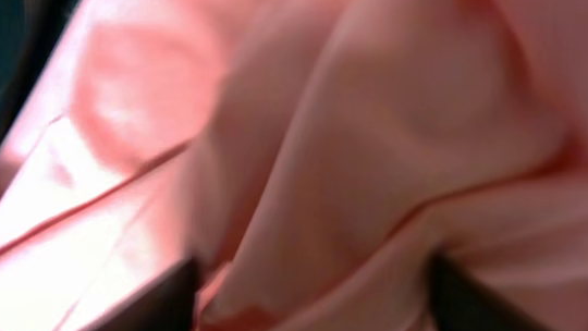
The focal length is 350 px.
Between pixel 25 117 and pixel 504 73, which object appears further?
pixel 25 117

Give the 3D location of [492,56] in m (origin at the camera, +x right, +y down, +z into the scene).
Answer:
(0.051, -0.028, 0.087)

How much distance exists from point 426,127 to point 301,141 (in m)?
0.034

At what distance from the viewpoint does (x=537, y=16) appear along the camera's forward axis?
0.082m

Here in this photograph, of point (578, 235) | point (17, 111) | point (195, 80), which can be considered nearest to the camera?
point (578, 235)

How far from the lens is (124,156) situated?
12.0 cm

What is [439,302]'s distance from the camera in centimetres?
8.6

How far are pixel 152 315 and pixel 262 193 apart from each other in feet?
0.152

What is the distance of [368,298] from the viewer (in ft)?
0.335

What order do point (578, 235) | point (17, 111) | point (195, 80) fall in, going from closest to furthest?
point (578, 235)
point (195, 80)
point (17, 111)

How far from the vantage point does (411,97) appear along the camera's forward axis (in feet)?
0.303

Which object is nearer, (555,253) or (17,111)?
(555,253)

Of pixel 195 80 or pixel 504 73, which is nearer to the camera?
pixel 504 73

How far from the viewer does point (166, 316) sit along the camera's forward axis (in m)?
0.077

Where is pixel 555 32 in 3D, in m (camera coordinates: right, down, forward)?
(0.064, -0.032, 0.082)

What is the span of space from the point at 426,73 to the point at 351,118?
0.90 inches

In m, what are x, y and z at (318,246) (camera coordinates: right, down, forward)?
(0.007, 0.024, 0.104)

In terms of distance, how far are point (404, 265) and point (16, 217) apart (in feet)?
0.454

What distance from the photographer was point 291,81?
10.2 cm

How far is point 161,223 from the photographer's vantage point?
11.9cm

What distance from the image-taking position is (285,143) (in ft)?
0.339

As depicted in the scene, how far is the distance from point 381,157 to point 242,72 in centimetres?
4.7
